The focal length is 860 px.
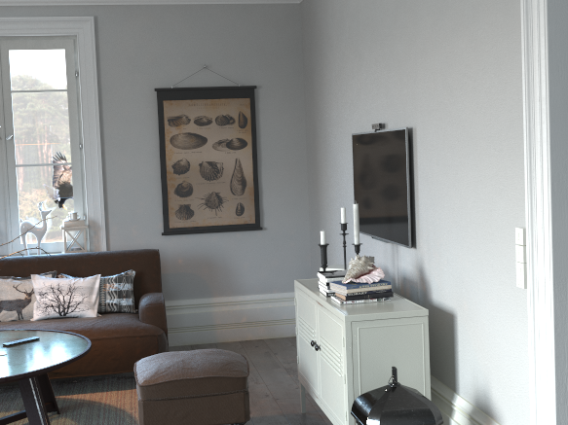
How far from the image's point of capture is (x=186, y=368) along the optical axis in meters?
4.27

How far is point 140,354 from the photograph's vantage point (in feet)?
17.8

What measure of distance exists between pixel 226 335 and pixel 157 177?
4.44 ft

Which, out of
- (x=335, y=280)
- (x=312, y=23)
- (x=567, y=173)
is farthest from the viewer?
(x=312, y=23)

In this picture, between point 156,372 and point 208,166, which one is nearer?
point 156,372

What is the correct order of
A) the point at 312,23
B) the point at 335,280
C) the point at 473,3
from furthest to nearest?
the point at 312,23, the point at 335,280, the point at 473,3

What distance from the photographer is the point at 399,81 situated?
4.46 meters

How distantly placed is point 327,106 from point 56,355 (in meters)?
2.67

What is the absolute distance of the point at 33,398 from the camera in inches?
167

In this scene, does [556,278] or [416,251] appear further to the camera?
[416,251]

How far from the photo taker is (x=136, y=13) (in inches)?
260

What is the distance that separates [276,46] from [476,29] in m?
3.50

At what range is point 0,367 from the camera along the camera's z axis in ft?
13.8

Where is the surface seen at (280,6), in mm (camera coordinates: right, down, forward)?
(-30, -1625, 6792)

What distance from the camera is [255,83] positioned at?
680 cm

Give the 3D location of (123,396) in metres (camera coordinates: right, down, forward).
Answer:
(-0.99, 1.14, 5.35)

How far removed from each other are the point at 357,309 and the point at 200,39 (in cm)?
349

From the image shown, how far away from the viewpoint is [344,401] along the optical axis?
380 cm

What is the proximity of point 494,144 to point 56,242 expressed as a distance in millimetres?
4198

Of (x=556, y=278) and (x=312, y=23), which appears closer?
(x=556, y=278)

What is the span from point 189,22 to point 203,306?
222 centimetres

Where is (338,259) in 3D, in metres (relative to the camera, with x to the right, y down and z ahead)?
(0.38, 0.33, 6.01)

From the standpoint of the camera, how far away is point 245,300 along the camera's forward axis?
22.5 ft
